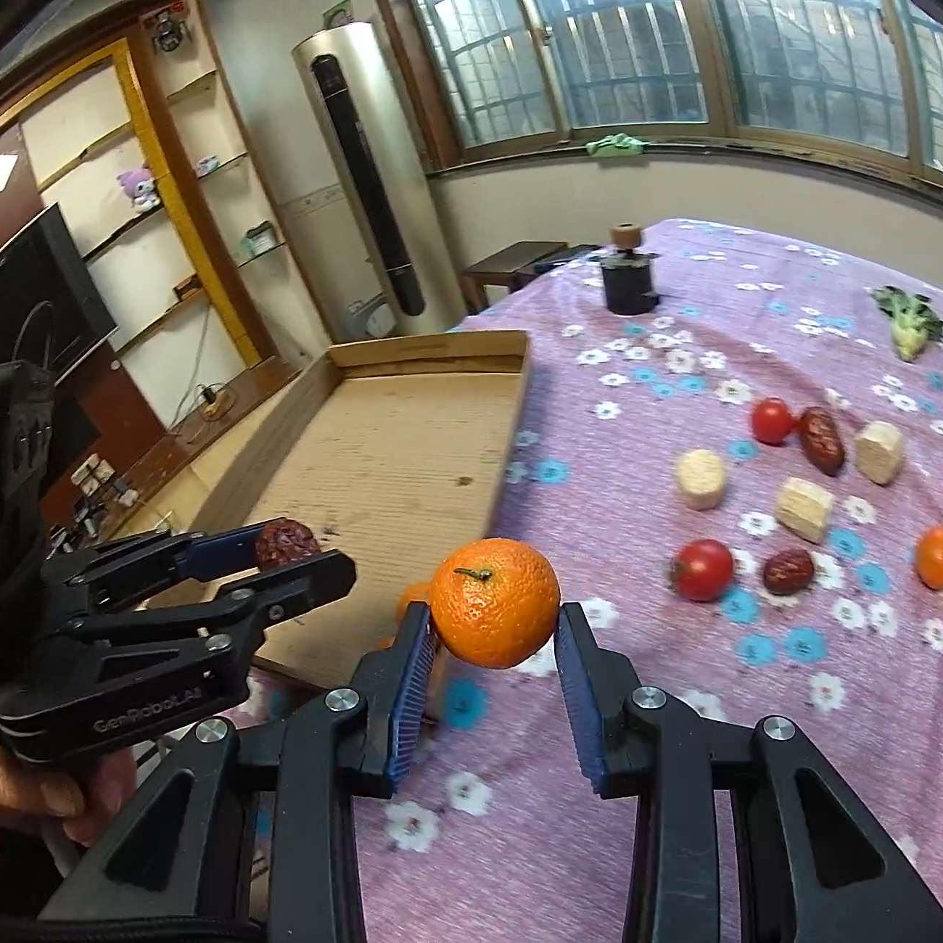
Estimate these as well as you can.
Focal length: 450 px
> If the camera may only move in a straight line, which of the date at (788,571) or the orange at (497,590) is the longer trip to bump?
the date
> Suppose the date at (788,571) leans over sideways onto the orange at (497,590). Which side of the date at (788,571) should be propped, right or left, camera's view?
left
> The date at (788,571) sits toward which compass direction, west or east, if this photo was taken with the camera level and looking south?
west
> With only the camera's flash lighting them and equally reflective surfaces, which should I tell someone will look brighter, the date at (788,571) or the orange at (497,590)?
the orange
